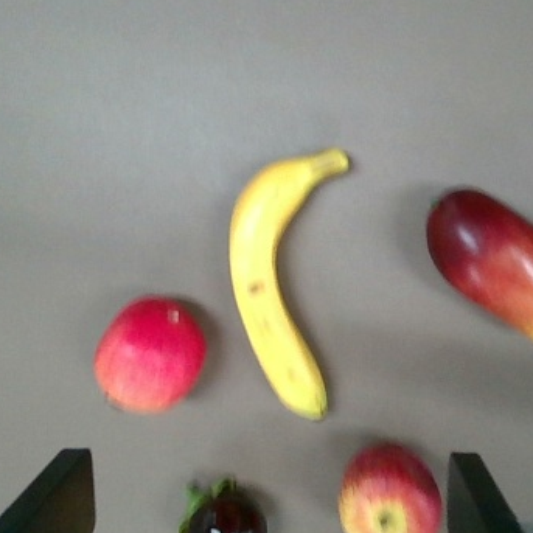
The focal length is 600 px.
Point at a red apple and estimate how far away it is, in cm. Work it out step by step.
Position in the image: (153, 348)
Edge pixels: (124, 408), (177, 302)
Apparent span = sqrt((177 - 124)^2 + (408 - 302)^2) = 119 px
True span: about 8.0 cm
Depth = focal length * true span / apparent span = 600 * 8.0 / 119 = 40.3 cm
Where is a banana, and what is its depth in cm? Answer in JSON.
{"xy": [280, 187], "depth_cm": 40.8}
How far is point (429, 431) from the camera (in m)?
0.444
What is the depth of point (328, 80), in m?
0.427
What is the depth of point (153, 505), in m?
0.482
